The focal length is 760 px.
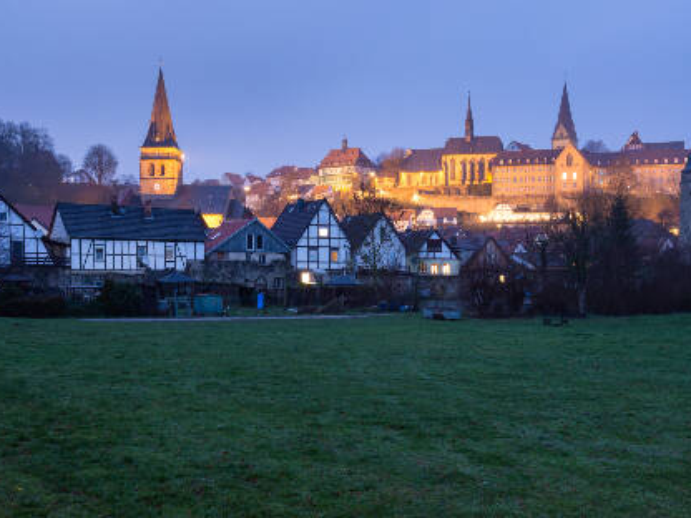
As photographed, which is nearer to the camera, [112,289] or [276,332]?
[276,332]

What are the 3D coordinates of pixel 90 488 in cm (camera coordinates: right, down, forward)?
(-248, 225, 767)

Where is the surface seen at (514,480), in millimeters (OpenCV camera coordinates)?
(1809, 2381, 8081)

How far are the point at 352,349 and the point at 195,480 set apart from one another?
1194 centimetres

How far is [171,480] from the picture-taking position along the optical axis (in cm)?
798

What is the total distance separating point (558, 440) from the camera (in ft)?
32.1

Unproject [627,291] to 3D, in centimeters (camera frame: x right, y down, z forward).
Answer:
(1468, 169, 3887)

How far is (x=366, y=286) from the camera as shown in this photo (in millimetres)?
43754

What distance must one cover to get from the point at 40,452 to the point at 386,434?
413 centimetres

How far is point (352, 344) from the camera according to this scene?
2112 cm

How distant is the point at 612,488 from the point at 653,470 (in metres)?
0.99

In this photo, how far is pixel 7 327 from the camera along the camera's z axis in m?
24.0

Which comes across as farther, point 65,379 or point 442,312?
point 442,312

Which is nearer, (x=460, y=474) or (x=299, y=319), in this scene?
(x=460, y=474)

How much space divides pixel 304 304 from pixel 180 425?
105ft

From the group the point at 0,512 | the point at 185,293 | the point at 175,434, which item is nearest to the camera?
the point at 0,512

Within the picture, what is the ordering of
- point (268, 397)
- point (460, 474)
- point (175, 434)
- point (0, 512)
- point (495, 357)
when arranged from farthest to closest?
point (495, 357), point (268, 397), point (175, 434), point (460, 474), point (0, 512)

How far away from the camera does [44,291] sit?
4168 cm

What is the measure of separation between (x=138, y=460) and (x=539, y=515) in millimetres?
4395

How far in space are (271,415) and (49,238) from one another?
4321cm

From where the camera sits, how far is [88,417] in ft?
35.0

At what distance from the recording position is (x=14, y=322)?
26549mm

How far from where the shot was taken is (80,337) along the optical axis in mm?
21441
